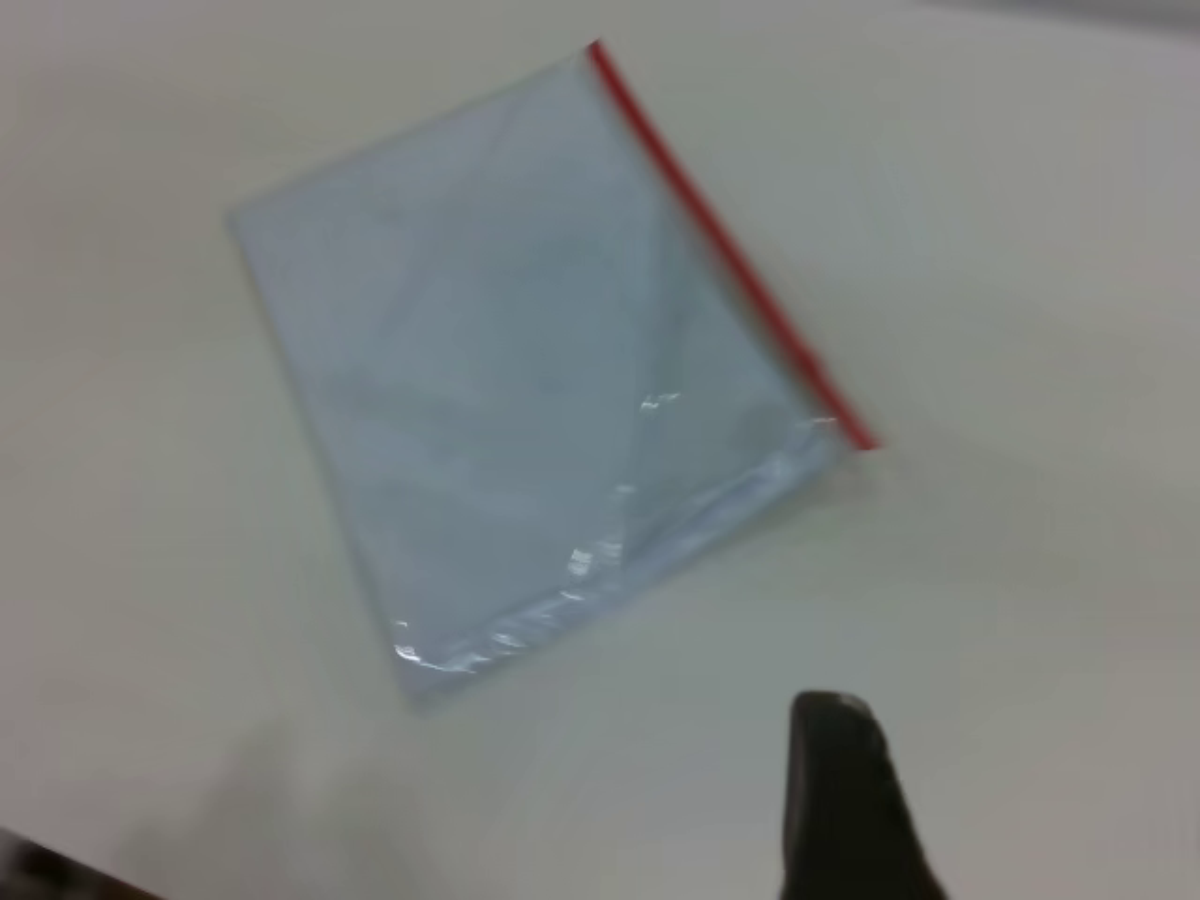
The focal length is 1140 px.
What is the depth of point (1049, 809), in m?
0.425
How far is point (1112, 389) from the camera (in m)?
0.495
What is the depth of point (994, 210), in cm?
54.6
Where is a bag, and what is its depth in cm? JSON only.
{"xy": [507, 359], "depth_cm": 55.9}
